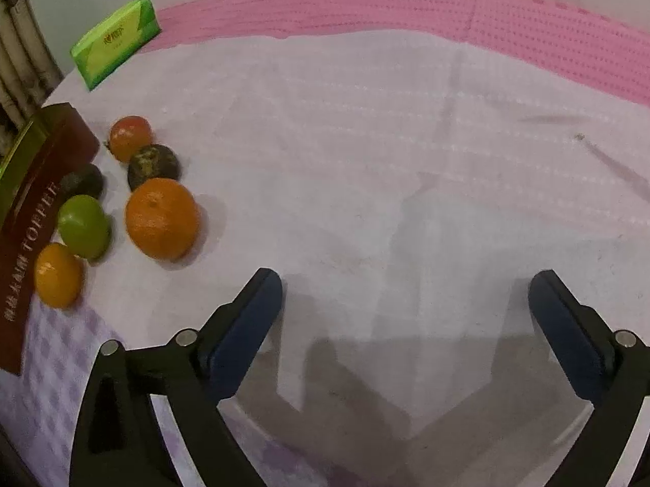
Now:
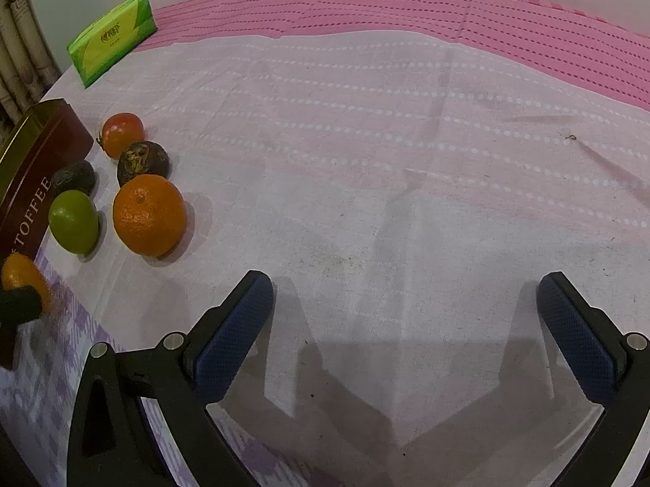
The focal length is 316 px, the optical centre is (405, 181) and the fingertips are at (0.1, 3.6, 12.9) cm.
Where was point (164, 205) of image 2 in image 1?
[178, 209]
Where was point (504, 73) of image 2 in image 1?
[512, 73]
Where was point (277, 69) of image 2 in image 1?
[287, 71]
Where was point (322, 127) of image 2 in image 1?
[335, 129]
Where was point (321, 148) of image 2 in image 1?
[335, 150]
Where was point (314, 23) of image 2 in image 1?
[321, 23]
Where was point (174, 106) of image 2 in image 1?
[183, 109]
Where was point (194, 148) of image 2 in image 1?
[205, 151]
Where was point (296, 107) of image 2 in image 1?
[308, 108]
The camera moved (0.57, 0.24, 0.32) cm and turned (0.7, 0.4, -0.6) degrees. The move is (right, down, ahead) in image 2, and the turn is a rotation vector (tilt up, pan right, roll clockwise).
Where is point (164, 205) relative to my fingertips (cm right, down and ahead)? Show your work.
In image 1: (178, 209)
Lens distortion: too large to triangulate
Estimated depth ≈ 10.8 cm
Right of the camera ≈ -10.6 cm
Down from the camera ≈ 1.0 cm
Offset = (right, down, depth) - fingertips = (-10.6, 1.0, 10.8) - (0.1, 3.6, 12.9) = (-10.7, -2.6, -2.1) cm
Would closing now pinch that exact spot? no
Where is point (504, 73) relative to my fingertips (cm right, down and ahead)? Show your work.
In image 1: (512, 73)
Lens distortion: small
Without the rotation = (512, 73) rotated by (-0.7, -0.4, 0.6) degrees = (510, 79)
Disparity in x = 510 - 504 = 6 px, too small to triangulate
Estimated depth ≈ 18.7 cm
Right of the camera ≈ 6.4 cm
Down from the camera ≈ -6.9 cm
Offset = (right, down, depth) - fingertips = (6.4, -6.9, 18.7) - (0.1, 3.6, 12.9) = (6.3, -10.5, 5.8) cm
Would closing now pinch that exact spot? no
